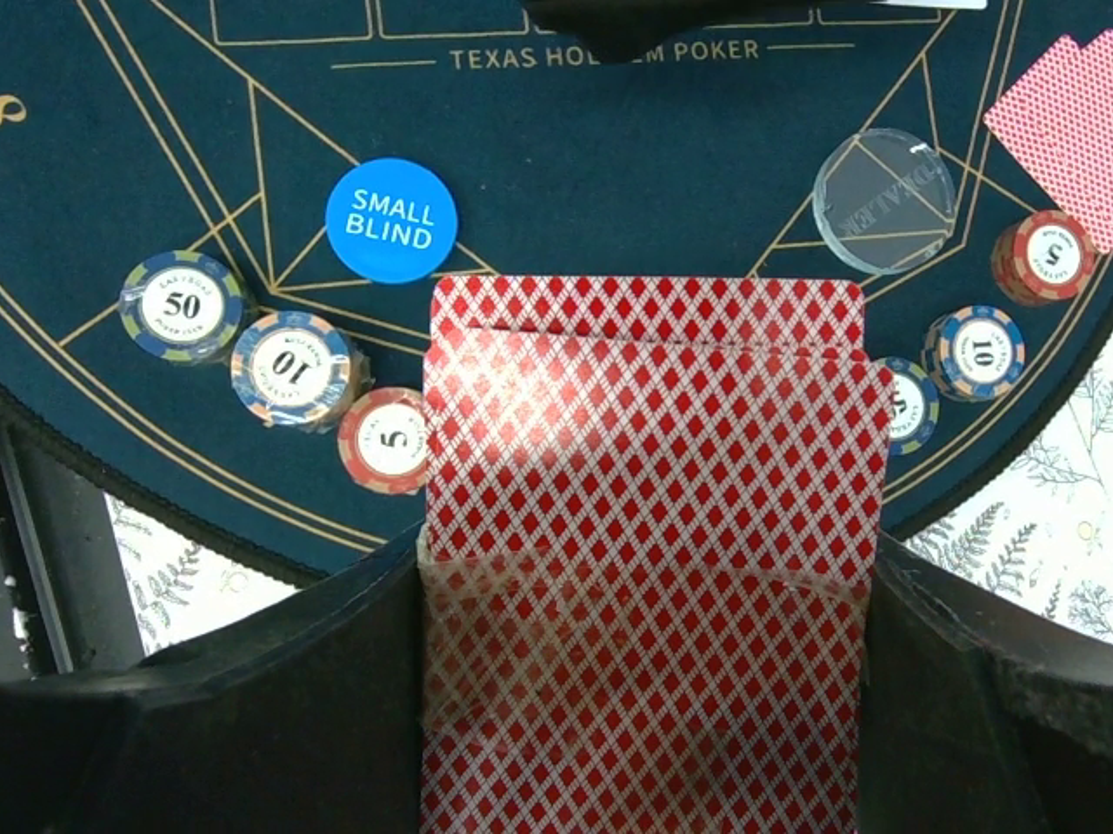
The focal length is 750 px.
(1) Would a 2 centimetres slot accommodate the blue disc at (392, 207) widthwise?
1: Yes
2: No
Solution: 2
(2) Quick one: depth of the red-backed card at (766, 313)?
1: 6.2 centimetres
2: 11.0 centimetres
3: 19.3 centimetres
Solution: 2
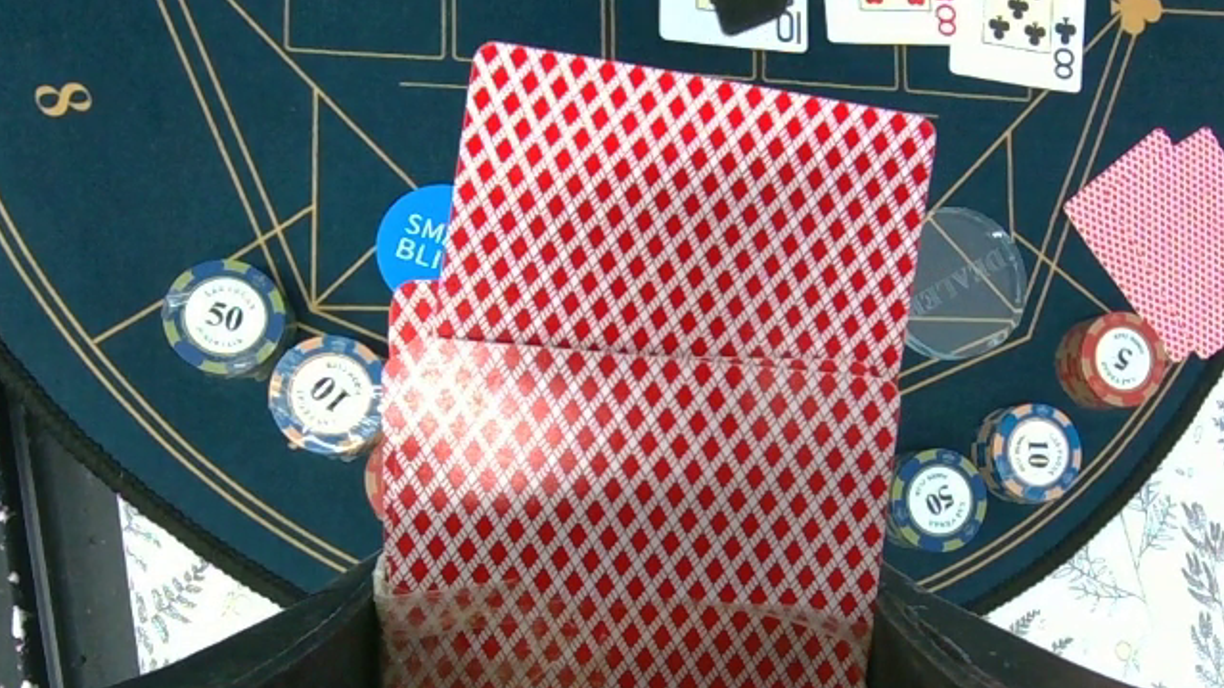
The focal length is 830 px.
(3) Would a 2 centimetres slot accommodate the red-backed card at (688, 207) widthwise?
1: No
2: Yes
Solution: 1
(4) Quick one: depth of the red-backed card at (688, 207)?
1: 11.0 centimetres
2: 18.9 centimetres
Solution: 1
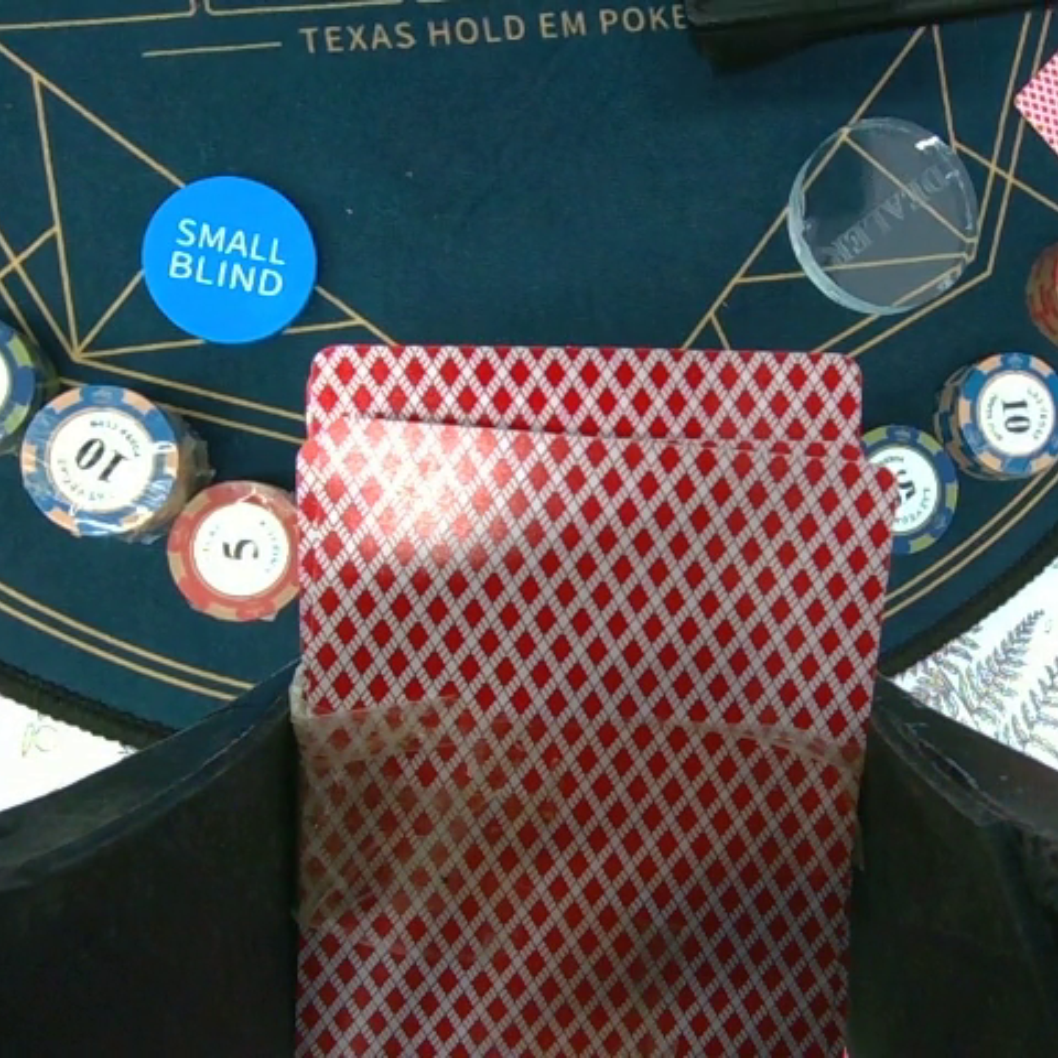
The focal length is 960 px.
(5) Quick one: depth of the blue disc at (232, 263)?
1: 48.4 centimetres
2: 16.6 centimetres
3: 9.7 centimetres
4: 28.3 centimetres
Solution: 4
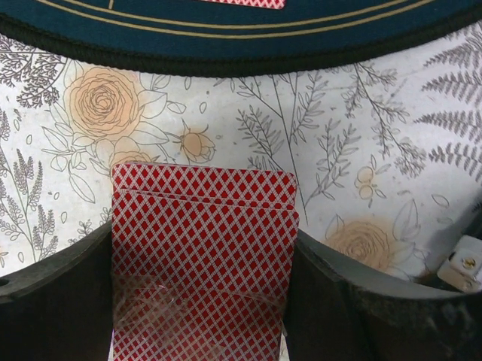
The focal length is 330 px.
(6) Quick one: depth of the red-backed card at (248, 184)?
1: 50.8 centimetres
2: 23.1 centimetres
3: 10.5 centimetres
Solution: 3
